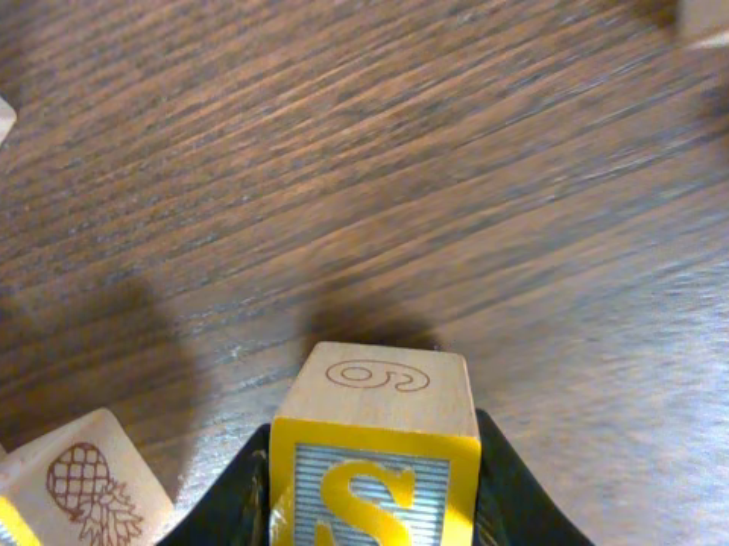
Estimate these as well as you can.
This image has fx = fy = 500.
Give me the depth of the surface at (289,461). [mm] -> Approximately 76 millimetres.
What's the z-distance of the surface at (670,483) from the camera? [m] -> Approximately 0.104 metres.
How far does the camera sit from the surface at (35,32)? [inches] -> Approximately 3.7 inches.
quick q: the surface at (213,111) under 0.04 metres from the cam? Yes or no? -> No.
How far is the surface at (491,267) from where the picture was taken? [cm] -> Approximately 9.7 centimetres.
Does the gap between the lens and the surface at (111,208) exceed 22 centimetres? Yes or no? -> No.
